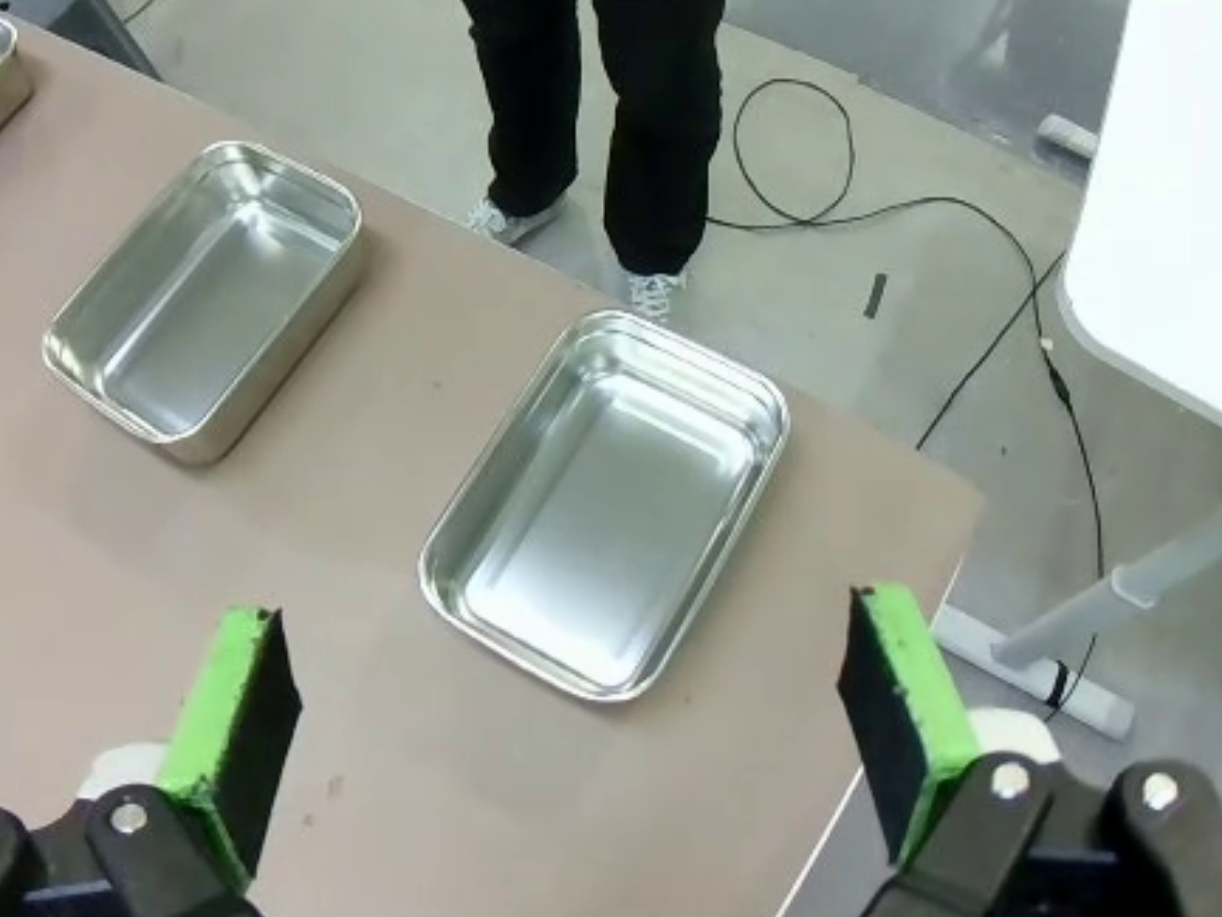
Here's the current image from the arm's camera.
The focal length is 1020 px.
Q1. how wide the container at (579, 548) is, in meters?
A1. 0.13 meters

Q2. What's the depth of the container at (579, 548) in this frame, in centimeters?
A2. 53 centimeters

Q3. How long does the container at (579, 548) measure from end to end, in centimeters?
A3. 19 centimeters

